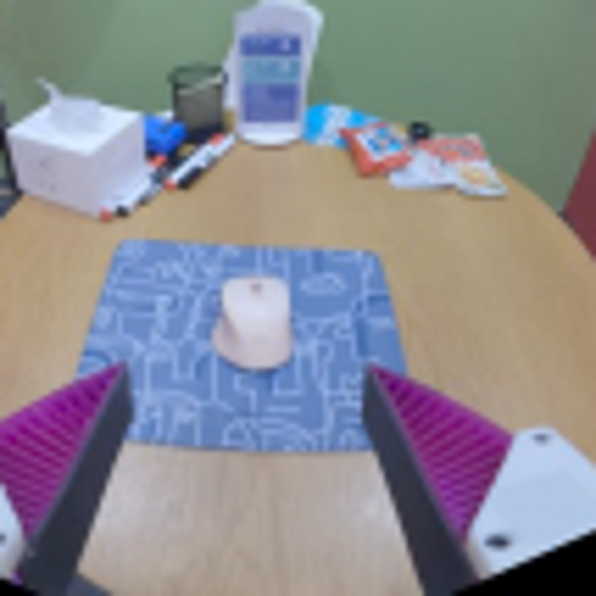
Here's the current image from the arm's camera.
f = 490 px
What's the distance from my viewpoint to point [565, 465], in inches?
3.7
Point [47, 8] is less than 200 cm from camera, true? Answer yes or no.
Yes
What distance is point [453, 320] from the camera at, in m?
0.510
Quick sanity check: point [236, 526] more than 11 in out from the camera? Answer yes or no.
Yes
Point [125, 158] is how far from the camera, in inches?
22.2
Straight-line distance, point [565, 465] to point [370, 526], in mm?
292
